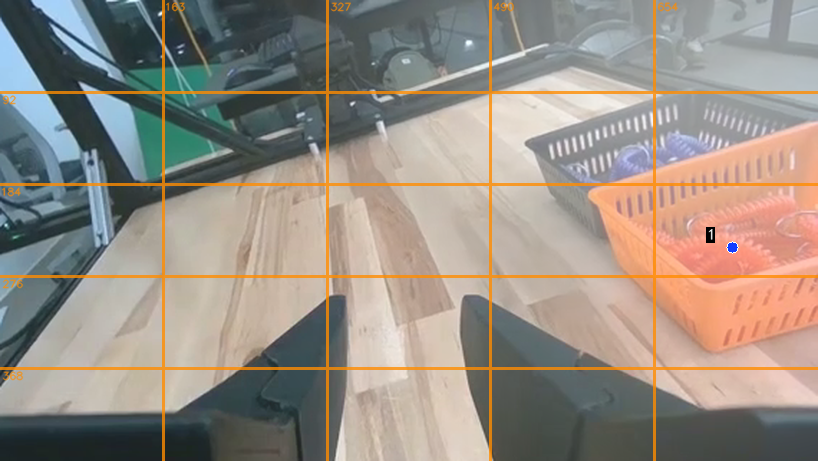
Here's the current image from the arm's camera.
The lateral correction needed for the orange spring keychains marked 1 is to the right.
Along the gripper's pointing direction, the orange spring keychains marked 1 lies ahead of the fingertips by 145 mm.
